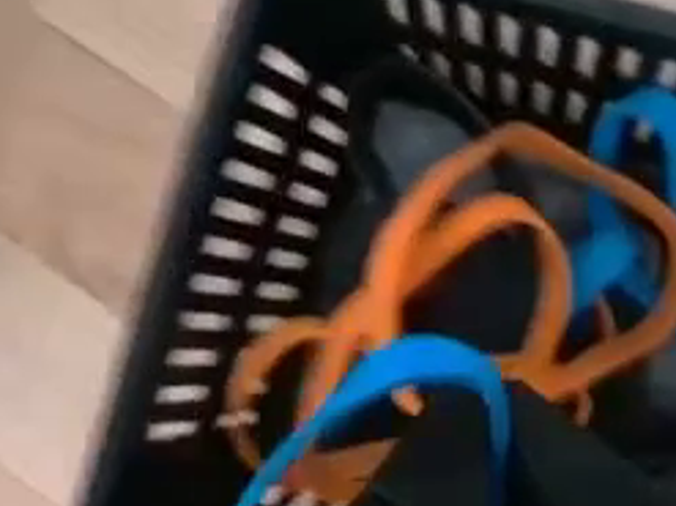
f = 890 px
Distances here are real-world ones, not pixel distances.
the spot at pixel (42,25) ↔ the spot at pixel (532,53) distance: 4.8 in
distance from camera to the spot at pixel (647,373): 6.9 in
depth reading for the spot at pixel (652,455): 6.9 in
